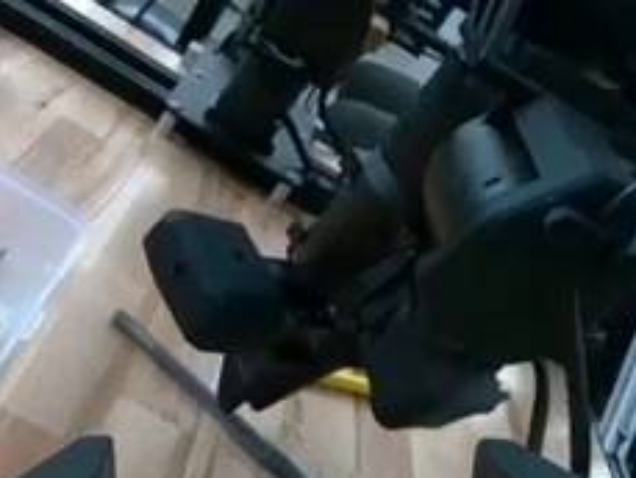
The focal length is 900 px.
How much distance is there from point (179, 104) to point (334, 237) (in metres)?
0.378

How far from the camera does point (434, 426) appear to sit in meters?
0.375

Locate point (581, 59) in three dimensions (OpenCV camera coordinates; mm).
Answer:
(91, -62, 333)

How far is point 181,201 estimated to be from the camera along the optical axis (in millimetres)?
641

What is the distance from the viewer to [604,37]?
0.330 m

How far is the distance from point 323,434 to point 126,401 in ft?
0.417

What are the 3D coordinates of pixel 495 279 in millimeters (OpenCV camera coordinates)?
(56, 14, 297)

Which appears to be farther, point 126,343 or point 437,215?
point 126,343

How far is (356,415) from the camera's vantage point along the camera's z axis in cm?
54.1

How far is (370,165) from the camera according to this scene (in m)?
0.382

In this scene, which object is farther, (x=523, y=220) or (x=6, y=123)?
(x=6, y=123)

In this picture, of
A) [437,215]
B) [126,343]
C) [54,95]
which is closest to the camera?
[437,215]

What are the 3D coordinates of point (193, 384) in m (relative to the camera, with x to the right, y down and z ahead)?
(-0.066, 0.076, 0.463)

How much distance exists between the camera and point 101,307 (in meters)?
0.480

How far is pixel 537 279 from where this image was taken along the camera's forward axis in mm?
298

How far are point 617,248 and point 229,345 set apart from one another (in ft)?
0.483

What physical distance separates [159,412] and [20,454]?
8.9cm

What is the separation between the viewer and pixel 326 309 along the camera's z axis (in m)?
0.395

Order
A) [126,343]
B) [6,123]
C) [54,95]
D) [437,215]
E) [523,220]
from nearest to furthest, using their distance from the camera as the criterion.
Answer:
[523,220]
[437,215]
[126,343]
[6,123]
[54,95]

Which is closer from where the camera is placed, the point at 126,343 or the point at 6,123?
the point at 126,343

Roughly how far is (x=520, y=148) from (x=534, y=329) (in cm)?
6.0

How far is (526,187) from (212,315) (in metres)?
0.126

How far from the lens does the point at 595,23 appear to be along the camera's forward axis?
1.077ft
